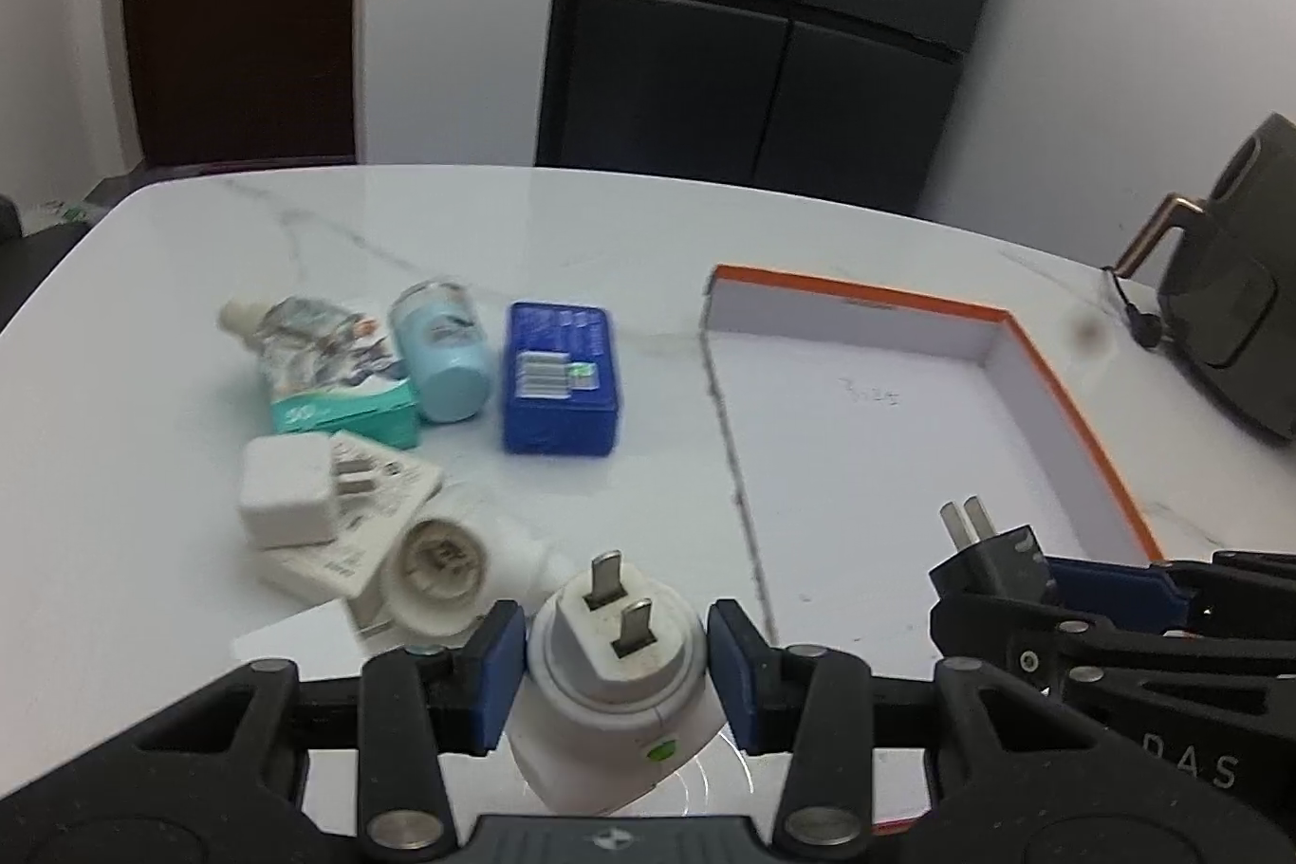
Where in 3D space is the white plug adapter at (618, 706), relative to the camera? Use the camera axes x right, y down, z forward and give the answer in centimeters.
Answer:
(0.0, 4.9, 13.5)
